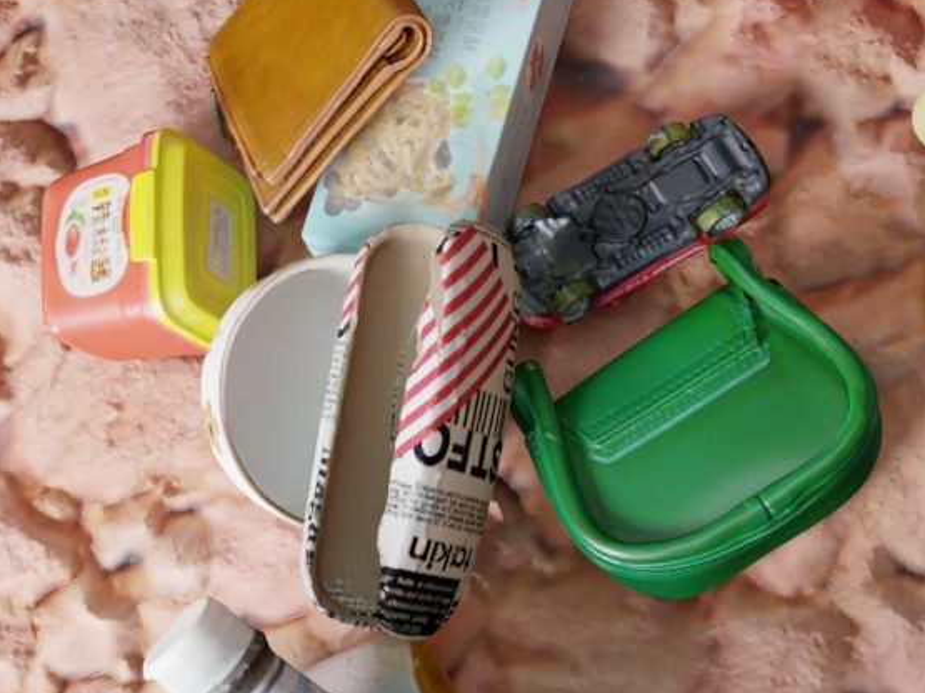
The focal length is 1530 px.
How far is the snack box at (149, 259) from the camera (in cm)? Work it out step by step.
Edge pixels: (149, 132), (149, 359)
Real size ~ 10.1 cm
Size in pixels = 359 - 132 = 227 px
Depth = focal length * real size / size in pixels = 1530 * 10.1 / 227 = 68.1 cm
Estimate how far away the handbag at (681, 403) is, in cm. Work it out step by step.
Edge pixels: (557, 516), (841, 337)
Real size ~ 13.3 cm
Size in pixels = sqrt((841 - 557)**2 + (516 - 337)**2) = 336 px
Depth = focal length * real size / size in pixels = 1530 * 13.3 / 336 = 60.6 cm
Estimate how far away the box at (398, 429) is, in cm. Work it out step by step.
Edge pixels: (456, 223), (379, 631)
Real size ~ 16.4 cm
Size in pixels = sqrt((456 - 379)**2 + (631 - 223)**2) = 415 px
Depth = focal length * real size / size in pixels = 1530 * 16.4 / 415 = 60.5 cm
